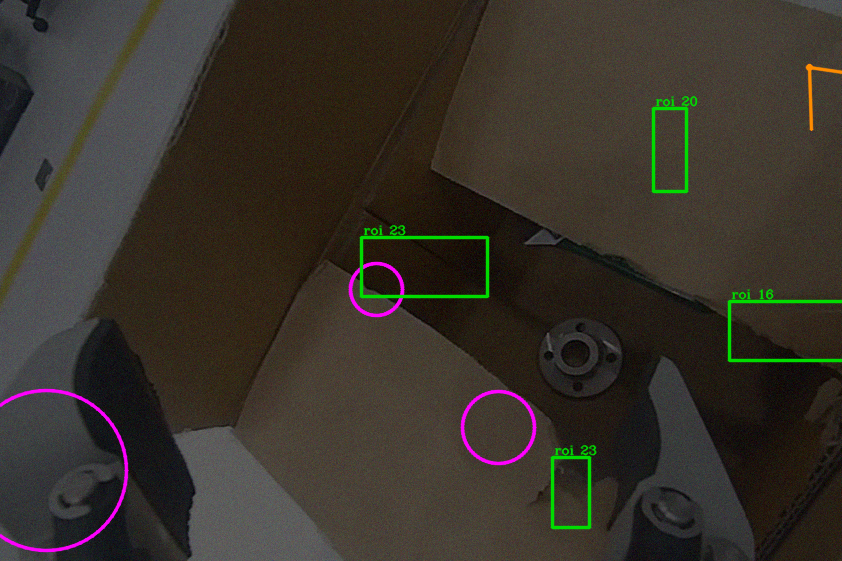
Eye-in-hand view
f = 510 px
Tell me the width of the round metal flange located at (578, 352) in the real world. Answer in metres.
0.057
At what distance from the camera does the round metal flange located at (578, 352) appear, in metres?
0.362
